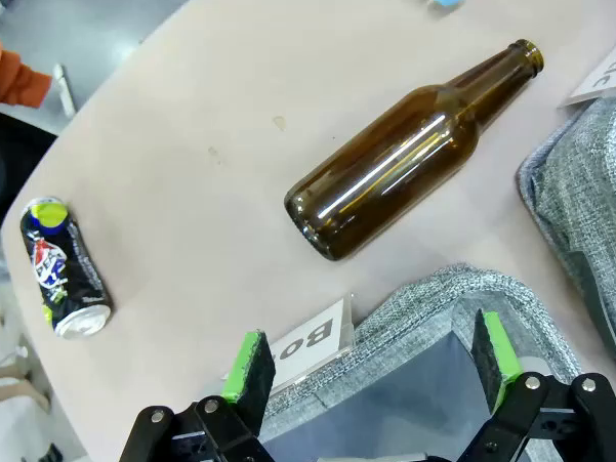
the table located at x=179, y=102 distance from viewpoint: 29.9 centimetres
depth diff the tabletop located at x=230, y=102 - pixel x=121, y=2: -129.9 centimetres
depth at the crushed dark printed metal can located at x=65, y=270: 27.1 centimetres
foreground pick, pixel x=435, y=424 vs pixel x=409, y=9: pixel x=435, y=424
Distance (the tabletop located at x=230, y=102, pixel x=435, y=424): 28.5 centimetres
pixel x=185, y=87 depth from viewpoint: 30.0 centimetres
